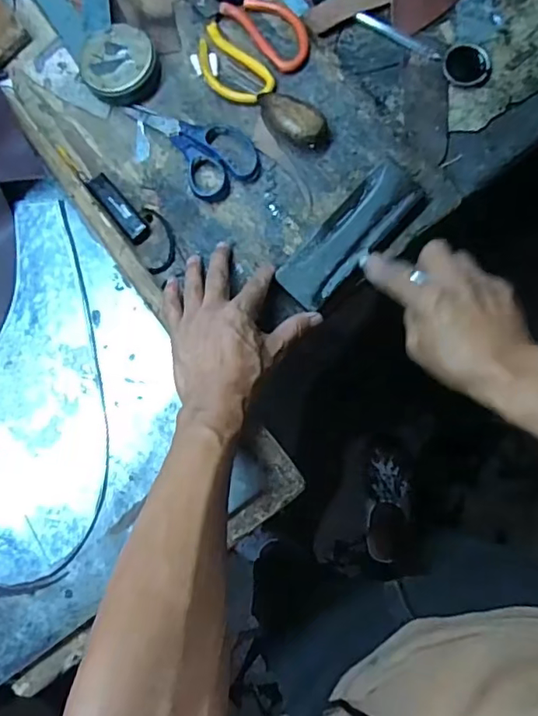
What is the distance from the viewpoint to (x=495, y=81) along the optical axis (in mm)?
526

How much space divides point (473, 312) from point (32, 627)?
1.488 ft

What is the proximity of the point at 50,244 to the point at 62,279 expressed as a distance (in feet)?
0.12

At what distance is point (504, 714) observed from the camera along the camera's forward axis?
302mm

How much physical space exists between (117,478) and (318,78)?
0.42m

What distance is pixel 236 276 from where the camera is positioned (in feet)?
1.70

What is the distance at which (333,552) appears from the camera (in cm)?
131.7

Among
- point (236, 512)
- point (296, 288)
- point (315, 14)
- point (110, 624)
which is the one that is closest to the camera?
point (110, 624)

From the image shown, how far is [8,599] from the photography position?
47.9 centimetres

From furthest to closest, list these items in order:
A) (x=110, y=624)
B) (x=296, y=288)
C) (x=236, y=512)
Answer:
(x=296, y=288) → (x=236, y=512) → (x=110, y=624)

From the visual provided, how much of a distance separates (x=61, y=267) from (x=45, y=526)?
0.24 meters

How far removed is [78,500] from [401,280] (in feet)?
1.11

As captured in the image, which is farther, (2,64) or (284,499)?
(2,64)

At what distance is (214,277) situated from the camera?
1.575 ft

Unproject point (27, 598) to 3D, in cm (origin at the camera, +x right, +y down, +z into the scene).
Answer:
(-21.4, 21.3, 47.6)

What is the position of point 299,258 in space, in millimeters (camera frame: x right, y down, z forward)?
(28, -91, 499)

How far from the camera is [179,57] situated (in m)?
0.55

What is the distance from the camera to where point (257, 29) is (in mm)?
536

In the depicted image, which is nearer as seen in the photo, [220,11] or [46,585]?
[46,585]

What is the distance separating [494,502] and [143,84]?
126.7 centimetres

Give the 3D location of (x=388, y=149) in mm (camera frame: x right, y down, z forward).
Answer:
(111, -195, 515)

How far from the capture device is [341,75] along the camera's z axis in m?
0.53

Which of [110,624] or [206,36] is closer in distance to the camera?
[110,624]
